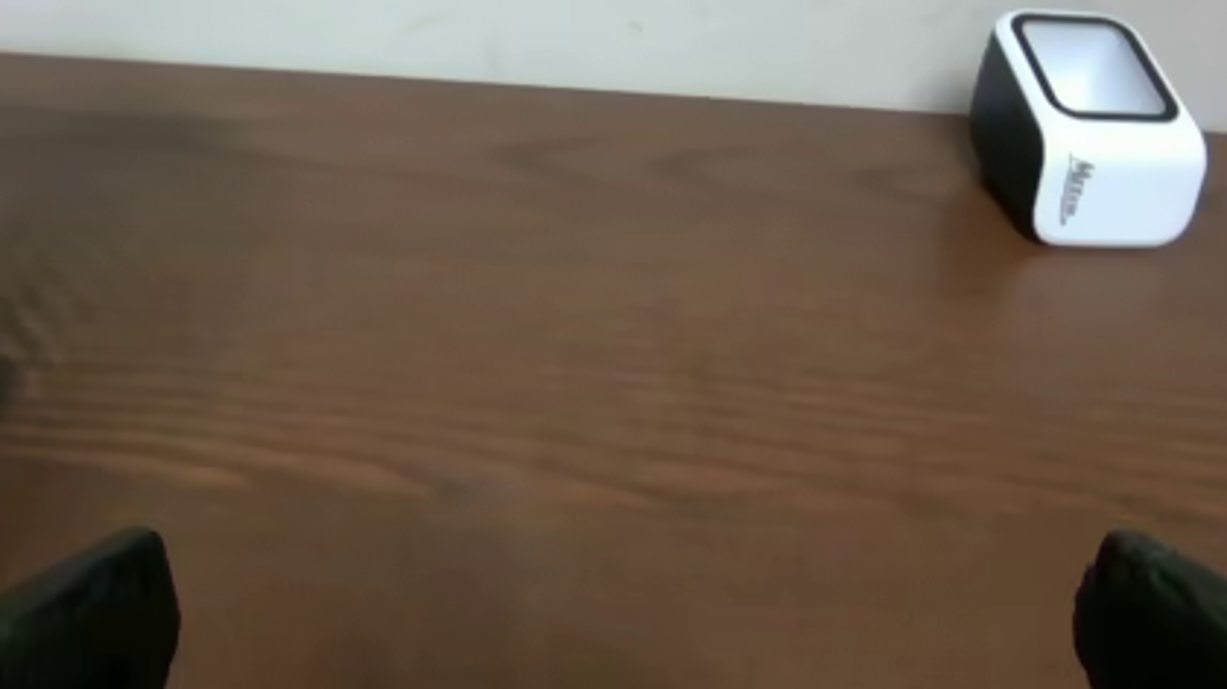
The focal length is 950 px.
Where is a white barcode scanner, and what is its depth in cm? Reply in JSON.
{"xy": [1088, 132], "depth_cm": 45.8}
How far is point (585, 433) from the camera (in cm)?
34.8
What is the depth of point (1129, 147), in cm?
45.9
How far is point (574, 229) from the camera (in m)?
0.47
